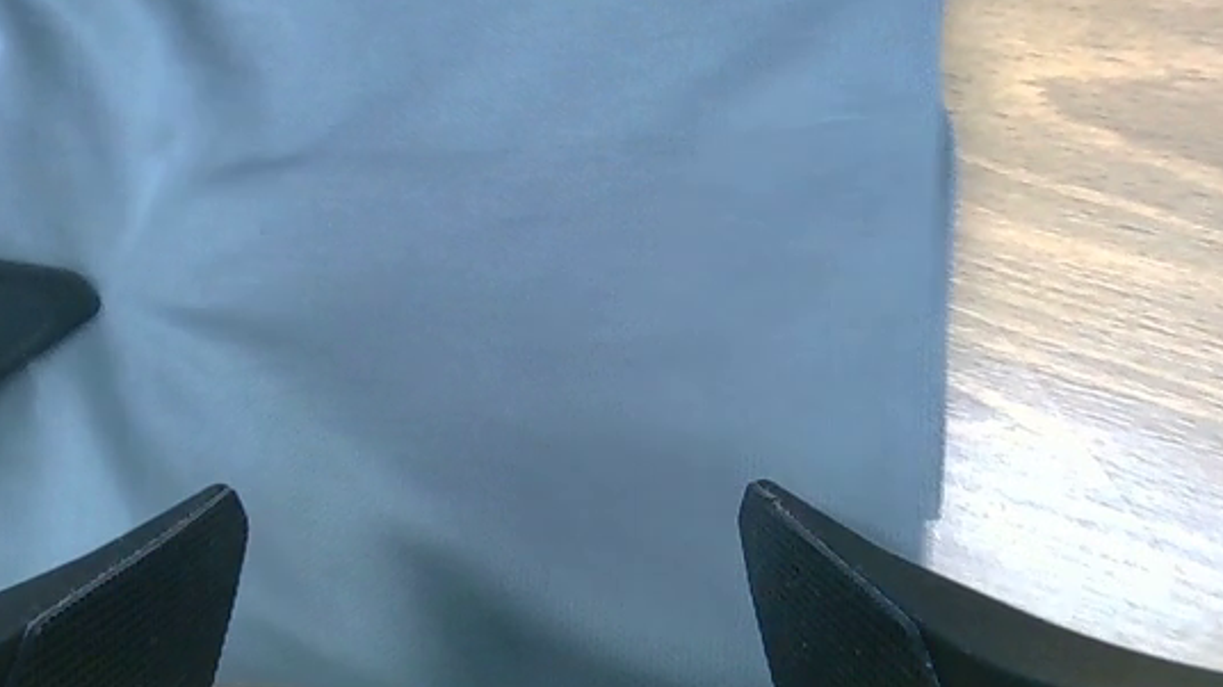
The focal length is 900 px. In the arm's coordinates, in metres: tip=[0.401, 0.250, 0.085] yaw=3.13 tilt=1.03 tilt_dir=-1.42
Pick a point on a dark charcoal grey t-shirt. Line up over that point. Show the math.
Dark charcoal grey t-shirt: at (493, 176)
Spot straight below the gripper: (557, 505)
Offset right in the picture ≈ -0.015 m
Offset up in the picture ≈ 0.078 m
Picture right, in the arm's axes = (cos(yaw), sin(yaw)) = (cos(3.13), sin(3.13)) = (-1.000, 0.012)
Picture up, in the arm's axes = (-sin(yaw), cos(yaw)) = (-0.012, -1.000)
Move = offset right * picture right + offset up * picture up = -0.015 * (-1.000, 0.012) + 0.078 * (-0.012, -1.000) = (0.014, -0.078) m
Goal = tip + move = (0.401, 0.250) + (0.014, -0.078) = (0.415, 0.172) m
Distance to move = sqrt(0.014^2 + (-0.078)^2) = 0.079 m
Lined up before the move (within 0.02 m)? 0.079 >= 0.02, so no
